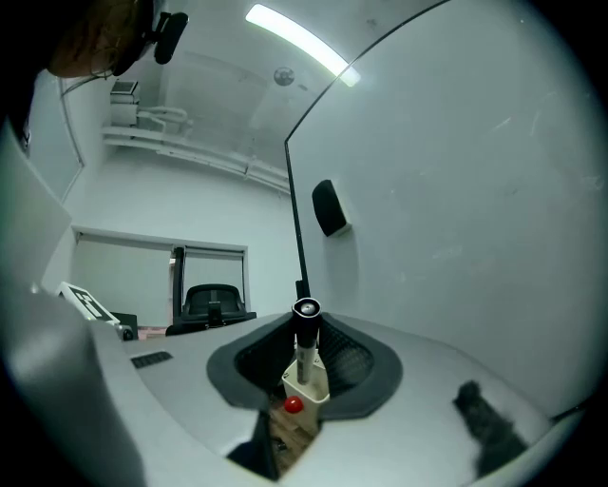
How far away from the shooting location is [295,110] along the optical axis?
168.6 cm

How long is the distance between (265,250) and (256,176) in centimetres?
107.6

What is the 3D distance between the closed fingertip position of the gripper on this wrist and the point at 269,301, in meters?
1.754

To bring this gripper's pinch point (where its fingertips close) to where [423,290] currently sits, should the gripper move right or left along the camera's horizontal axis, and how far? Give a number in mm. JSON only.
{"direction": "right", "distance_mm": 155}

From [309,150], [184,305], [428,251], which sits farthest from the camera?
[184,305]

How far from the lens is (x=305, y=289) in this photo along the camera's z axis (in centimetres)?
33.6

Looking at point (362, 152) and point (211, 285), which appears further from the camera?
point (211, 285)

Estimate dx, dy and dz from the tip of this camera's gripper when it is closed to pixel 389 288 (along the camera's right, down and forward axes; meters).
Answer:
(0.126, 0.012, 0.078)

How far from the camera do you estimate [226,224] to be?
1.647 metres

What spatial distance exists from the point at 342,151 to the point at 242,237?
171.4cm

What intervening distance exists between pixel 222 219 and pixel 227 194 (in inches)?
15.39

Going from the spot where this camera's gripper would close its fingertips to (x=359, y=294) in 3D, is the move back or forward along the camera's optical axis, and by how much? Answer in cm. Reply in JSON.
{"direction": "forward", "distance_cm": 11.6}

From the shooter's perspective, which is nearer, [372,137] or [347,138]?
[372,137]

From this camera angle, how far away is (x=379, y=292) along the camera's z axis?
196mm

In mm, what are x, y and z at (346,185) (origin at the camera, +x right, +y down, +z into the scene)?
(78, -113, 263)

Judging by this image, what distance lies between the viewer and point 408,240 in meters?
0.170

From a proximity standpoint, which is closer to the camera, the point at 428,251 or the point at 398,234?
the point at 428,251

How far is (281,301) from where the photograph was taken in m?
1.770

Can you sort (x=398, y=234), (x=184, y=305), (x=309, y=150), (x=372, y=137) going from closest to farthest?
(x=398, y=234) → (x=372, y=137) → (x=309, y=150) → (x=184, y=305)

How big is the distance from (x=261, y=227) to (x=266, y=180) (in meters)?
0.734

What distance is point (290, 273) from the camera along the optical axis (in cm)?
199.8

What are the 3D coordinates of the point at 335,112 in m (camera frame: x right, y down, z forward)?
(0.078, -0.348, 0.299)

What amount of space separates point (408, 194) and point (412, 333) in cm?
19.0

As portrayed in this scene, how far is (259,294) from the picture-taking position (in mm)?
1631

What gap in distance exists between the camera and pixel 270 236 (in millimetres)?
1993

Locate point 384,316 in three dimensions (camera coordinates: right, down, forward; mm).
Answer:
(115, 107, 184)

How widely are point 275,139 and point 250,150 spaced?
476mm
